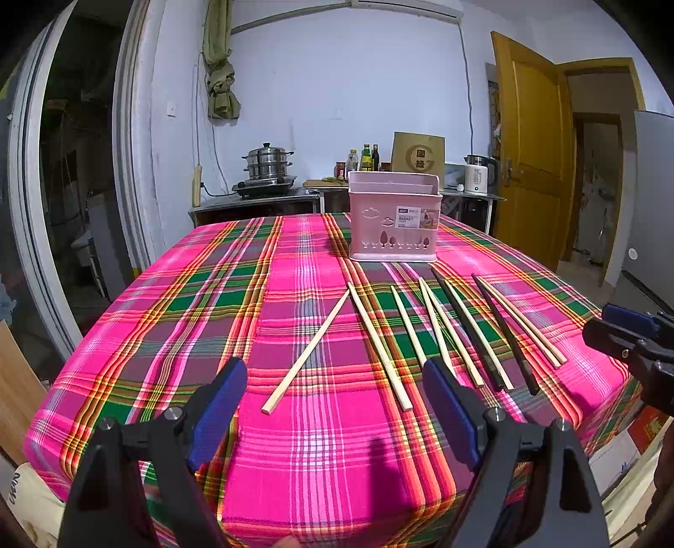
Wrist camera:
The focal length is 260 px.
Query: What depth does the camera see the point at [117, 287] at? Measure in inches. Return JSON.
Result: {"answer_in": 54.7}
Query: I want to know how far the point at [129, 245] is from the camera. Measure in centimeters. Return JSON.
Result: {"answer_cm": 101.8}
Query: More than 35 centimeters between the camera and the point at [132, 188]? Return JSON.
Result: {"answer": true}
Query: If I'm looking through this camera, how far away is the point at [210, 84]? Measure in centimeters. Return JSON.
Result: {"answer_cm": 114.2}
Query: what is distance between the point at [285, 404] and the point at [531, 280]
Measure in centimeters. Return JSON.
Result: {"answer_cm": 40.6}
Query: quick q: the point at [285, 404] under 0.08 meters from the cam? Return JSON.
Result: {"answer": false}
